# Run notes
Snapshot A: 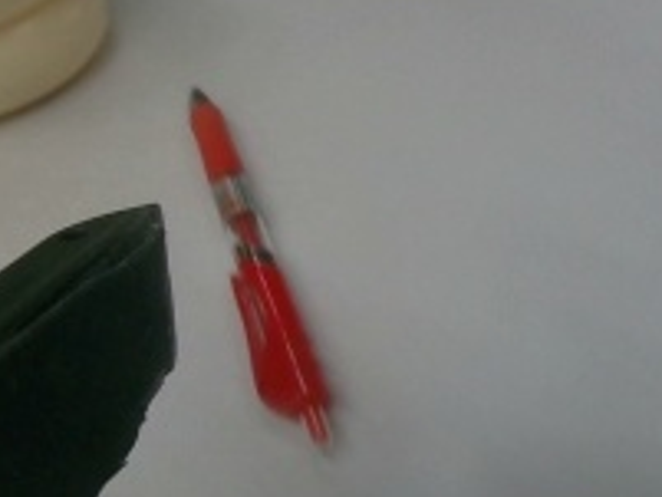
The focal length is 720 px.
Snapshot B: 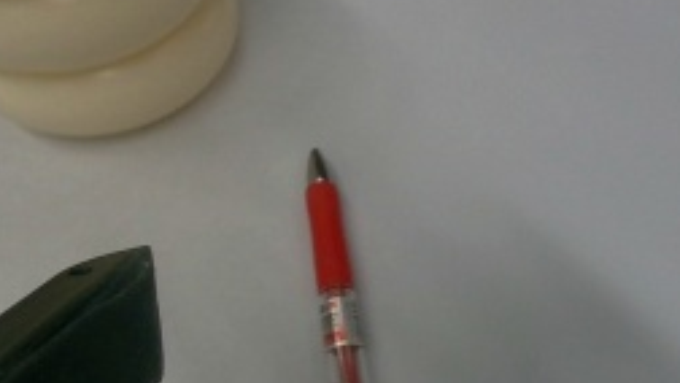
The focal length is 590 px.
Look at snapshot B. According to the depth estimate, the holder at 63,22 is 17.5 cm from the camera.
